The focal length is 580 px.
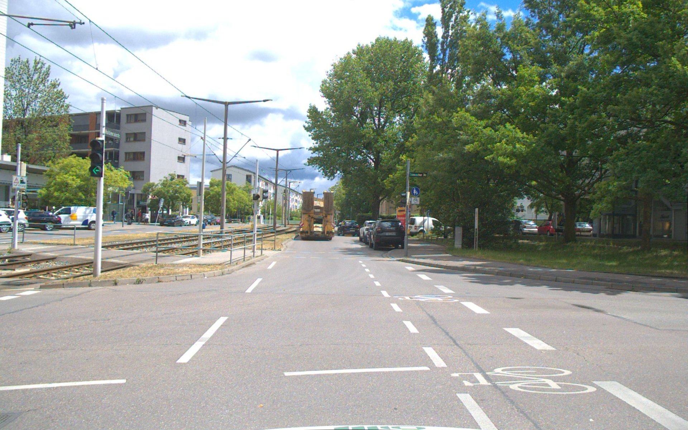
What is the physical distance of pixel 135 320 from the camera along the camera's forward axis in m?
8.80

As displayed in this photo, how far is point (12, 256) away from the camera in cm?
2192

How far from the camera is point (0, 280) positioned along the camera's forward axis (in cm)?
1366

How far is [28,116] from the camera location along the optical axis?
71.0 m

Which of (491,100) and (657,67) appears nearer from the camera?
(657,67)

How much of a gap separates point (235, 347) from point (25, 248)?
71.8ft

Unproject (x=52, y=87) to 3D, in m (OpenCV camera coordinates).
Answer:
(-37.91, -15.03, 73.75)

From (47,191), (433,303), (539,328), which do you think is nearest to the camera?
(539,328)

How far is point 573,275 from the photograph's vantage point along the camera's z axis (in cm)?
1691

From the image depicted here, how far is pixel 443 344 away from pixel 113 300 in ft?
21.4

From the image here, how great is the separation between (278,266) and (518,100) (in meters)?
13.2

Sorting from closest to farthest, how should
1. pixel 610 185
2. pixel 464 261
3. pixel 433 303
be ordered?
pixel 433 303
pixel 610 185
pixel 464 261

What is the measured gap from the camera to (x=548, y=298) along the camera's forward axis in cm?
1242

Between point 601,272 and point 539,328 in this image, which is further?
point 601,272

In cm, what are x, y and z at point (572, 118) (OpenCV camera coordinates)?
(859, -343, 2227)

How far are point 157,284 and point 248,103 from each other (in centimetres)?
3122

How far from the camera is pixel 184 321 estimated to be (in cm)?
870

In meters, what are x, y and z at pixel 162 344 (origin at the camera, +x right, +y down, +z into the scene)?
(-2.30, 1.56, 7.13)

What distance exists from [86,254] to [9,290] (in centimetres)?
1146

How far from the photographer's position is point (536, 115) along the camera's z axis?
30.3 meters

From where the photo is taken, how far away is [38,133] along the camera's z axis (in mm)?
77330

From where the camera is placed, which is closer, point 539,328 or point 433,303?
point 539,328

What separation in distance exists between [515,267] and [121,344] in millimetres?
14715
